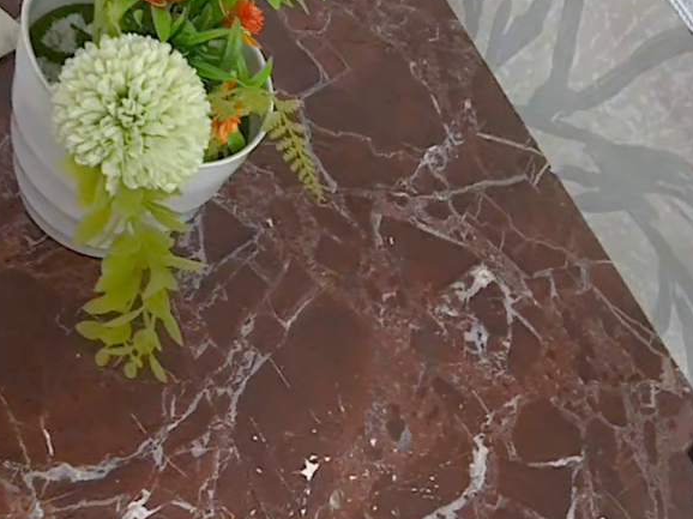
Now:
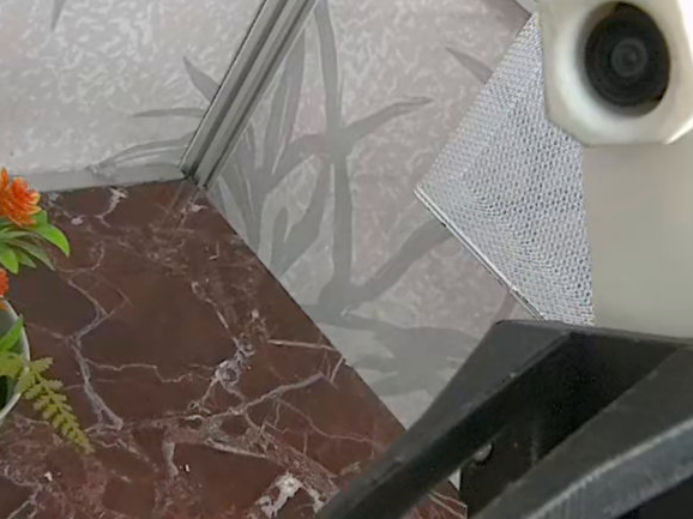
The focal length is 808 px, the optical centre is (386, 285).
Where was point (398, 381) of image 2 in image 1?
[600, 198]
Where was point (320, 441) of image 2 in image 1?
[517, 241]
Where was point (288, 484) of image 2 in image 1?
[482, 275]
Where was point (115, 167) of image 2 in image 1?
out of view
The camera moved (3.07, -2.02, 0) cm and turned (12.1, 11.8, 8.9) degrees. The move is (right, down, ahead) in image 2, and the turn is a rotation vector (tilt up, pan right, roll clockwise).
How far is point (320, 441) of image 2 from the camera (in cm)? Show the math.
Same point in image 1: (517, 241)
Lens distortion: small, but non-square pixels can throw off triangulation
Estimated depth: about 70.8 cm
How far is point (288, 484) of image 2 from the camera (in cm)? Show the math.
Same point in image 1: (482, 275)
Lens distortion: small, but non-square pixels can throw off triangulation
Estimated depth: about 64.8 cm
